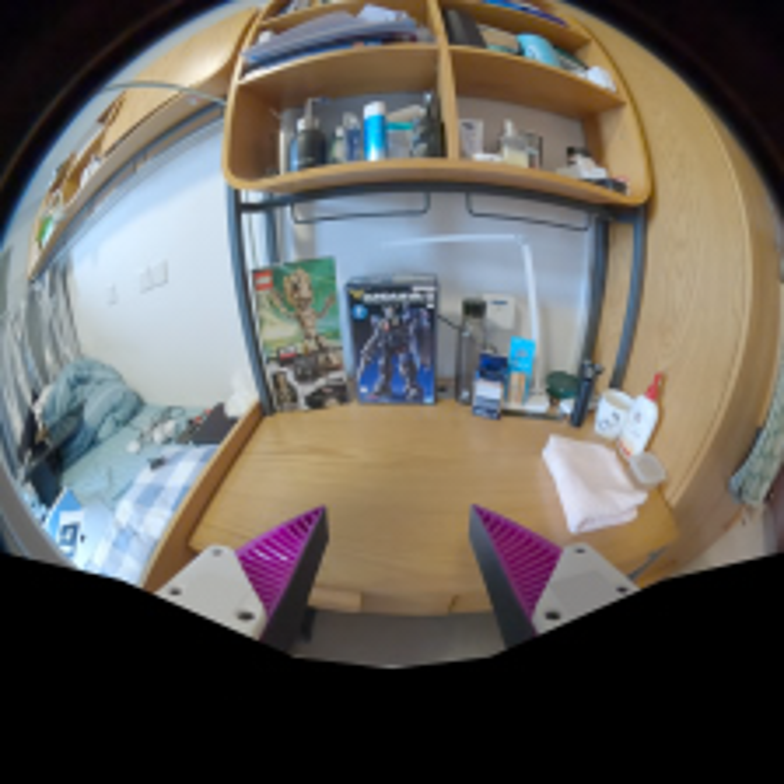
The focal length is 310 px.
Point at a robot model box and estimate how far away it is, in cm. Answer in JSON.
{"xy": [393, 320], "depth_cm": 64.5}
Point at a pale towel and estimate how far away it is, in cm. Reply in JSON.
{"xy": [593, 484], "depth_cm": 42.7}
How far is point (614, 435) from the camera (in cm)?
57.5
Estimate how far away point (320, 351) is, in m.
0.711
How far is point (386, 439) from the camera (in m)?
0.654
